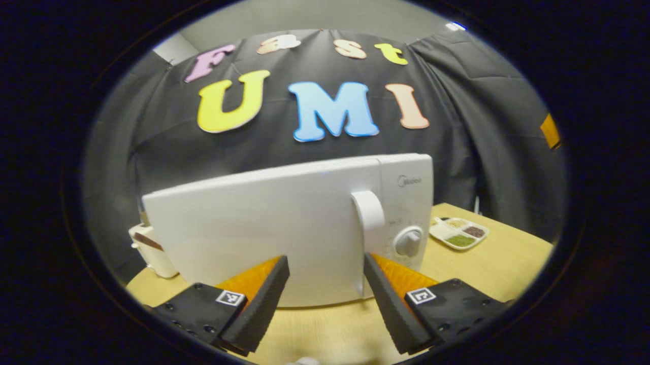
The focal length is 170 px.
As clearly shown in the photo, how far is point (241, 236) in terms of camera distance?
0.527 ft

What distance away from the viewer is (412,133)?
25.50 inches

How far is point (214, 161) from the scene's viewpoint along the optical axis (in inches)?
20.34

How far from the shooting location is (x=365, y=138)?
0.618 m

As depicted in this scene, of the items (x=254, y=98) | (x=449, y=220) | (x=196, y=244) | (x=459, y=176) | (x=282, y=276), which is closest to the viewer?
(x=282, y=276)

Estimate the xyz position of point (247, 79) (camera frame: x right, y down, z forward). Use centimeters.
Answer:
(-35.0, -54.9, 52.7)

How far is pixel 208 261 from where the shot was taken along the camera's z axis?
0.527ft

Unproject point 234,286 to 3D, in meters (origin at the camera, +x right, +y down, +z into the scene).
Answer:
(-0.062, 0.080, 0.079)

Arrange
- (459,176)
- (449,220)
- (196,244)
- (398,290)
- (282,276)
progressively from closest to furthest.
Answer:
(398,290) < (282,276) < (196,244) < (449,220) < (459,176)

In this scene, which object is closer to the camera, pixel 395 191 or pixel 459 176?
pixel 395 191

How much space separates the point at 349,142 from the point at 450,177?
1.939 feet

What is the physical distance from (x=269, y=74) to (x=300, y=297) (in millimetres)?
871

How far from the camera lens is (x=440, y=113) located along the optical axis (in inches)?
26.30

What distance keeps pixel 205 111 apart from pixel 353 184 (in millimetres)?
724

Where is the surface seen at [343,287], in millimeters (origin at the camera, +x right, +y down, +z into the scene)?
(28, 169, 190)

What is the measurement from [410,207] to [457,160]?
812 mm

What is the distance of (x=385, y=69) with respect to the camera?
2.090ft

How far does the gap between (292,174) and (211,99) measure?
71.4 centimetres

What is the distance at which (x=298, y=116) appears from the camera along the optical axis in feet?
1.851

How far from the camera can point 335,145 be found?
0.600 metres

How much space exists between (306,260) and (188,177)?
2.102 feet

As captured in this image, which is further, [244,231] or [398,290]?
[244,231]

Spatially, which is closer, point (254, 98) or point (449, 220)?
point (449, 220)
